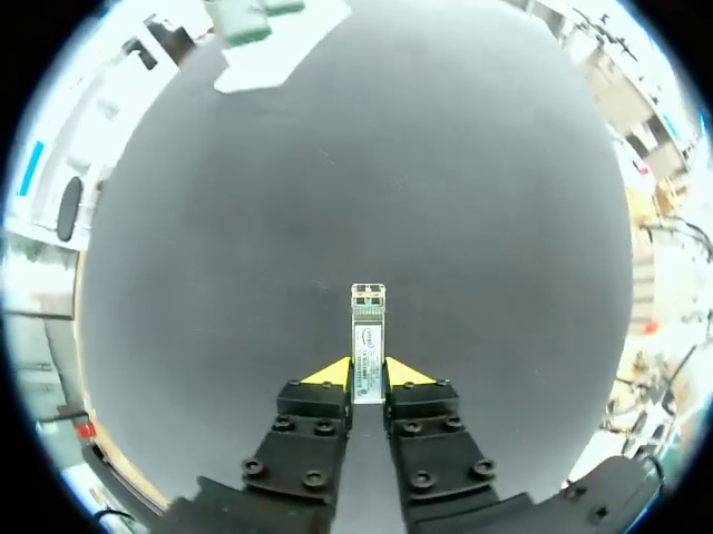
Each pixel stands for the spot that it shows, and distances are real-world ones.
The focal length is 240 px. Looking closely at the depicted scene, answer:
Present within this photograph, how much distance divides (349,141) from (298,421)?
0.152 m

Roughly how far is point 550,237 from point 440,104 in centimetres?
12.5

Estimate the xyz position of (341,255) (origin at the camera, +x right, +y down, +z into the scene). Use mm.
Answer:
(-14, -9, 126)

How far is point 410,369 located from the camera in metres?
0.093

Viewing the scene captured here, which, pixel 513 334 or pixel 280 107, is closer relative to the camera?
pixel 513 334

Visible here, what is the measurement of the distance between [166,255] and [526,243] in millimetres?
255

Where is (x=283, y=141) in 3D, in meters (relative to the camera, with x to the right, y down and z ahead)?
(-0.058, -0.090, 0.137)

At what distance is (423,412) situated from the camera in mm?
71

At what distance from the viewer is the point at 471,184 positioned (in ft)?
0.418

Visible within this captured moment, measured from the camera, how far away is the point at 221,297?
12.6cm

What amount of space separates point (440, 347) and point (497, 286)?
0.048 m

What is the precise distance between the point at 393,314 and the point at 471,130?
0.450 ft

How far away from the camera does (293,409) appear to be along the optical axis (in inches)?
2.78

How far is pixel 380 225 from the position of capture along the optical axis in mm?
127

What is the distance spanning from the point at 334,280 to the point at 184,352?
12.4 centimetres

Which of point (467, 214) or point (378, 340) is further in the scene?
point (467, 214)

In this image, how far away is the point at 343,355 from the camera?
119mm

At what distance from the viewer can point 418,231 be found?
12.5 centimetres

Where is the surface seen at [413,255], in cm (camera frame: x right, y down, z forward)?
(2.5, -0.9, 12.4)

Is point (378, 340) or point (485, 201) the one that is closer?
point (378, 340)

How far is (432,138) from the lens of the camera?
0.132 metres
